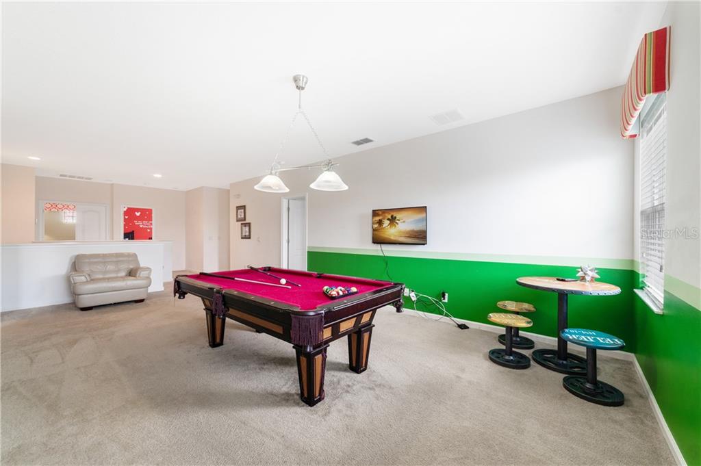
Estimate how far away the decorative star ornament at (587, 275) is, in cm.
262.3
